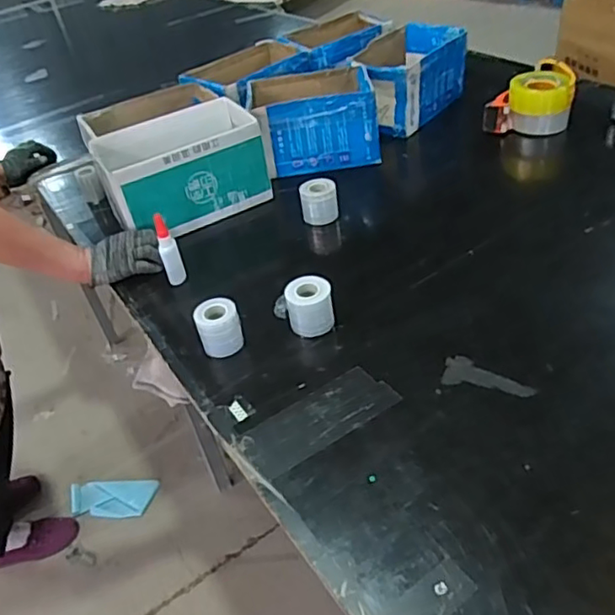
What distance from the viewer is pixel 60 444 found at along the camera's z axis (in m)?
1.892

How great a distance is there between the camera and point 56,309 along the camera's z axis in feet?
8.046

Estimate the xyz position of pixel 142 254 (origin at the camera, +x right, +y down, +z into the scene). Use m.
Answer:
(-0.287, -0.093, 1.032)

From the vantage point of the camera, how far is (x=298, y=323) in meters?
0.879

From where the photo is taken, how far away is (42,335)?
2.363 meters

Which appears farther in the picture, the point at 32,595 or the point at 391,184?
the point at 32,595

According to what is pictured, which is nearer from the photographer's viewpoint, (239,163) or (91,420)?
(239,163)

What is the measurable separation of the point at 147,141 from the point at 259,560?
3.386 feet

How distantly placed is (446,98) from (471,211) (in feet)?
1.564

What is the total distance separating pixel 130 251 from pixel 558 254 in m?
0.723

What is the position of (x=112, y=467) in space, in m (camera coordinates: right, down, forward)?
(-0.591, 0.483, 1.796)

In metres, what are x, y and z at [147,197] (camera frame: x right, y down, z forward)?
(-0.287, -0.198, 1.066)

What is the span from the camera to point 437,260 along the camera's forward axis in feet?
3.220

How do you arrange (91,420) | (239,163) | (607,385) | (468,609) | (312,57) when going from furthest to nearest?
(91,420) > (312,57) > (239,163) > (607,385) > (468,609)

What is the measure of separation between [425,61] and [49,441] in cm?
157.8

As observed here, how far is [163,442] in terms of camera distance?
1.835 meters

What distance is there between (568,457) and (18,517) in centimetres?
154.3

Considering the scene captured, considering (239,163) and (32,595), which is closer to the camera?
(239,163)

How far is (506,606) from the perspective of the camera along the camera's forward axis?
0.563 meters

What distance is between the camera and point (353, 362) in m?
0.831

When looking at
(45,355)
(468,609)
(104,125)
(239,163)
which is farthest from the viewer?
(45,355)

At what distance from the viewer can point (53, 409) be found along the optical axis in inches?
79.20

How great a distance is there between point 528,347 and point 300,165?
2.104 feet
